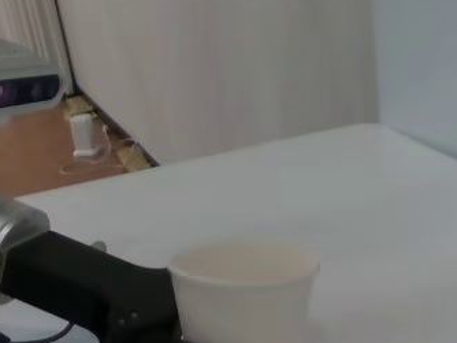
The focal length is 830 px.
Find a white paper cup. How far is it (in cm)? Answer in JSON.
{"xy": [242, 291], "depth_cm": 39.6}
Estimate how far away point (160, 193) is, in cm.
76.9
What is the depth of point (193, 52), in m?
1.730
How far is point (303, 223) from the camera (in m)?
0.685
